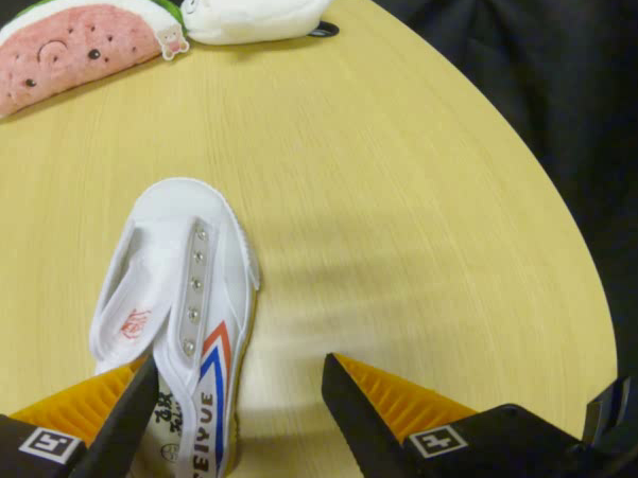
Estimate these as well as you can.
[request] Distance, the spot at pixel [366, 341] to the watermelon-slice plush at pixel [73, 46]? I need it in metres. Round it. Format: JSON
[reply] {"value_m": 0.45}
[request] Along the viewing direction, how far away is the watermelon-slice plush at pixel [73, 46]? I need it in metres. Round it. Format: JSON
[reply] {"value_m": 0.25}
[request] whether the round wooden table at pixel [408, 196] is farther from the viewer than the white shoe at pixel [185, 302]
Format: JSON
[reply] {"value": true}
